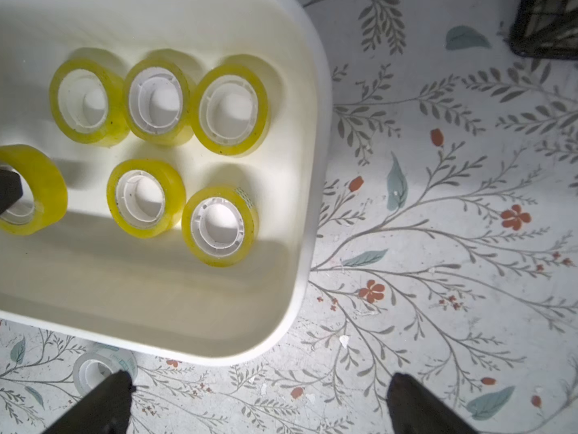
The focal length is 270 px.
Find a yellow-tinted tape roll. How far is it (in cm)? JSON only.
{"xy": [81, 76], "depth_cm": 17.8}
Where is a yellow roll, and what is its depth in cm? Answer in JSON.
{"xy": [146, 191], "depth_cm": 19.6}
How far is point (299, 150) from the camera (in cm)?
17.4
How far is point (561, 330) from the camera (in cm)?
16.9
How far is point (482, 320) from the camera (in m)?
0.176
